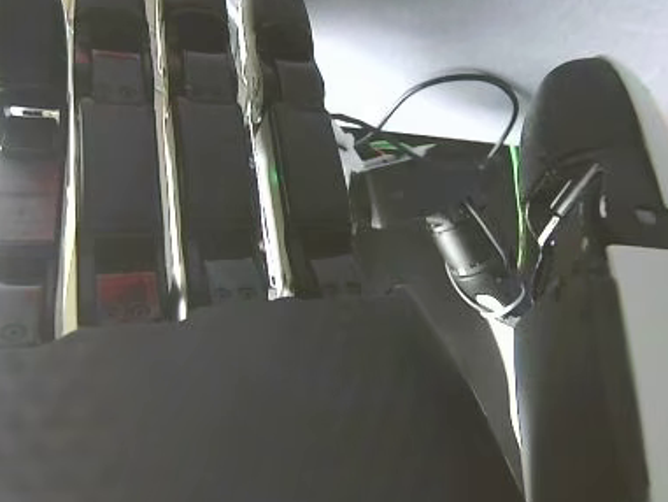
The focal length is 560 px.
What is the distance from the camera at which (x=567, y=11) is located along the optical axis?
33.4 centimetres

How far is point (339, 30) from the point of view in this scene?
401 mm

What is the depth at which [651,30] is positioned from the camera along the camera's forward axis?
1.109 ft

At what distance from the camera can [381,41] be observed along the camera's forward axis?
0.407 metres

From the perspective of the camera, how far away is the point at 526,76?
1.394ft

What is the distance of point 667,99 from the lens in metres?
0.414

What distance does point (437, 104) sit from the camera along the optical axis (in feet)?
1.637

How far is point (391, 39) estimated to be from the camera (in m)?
0.405

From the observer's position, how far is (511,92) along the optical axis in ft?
1.478
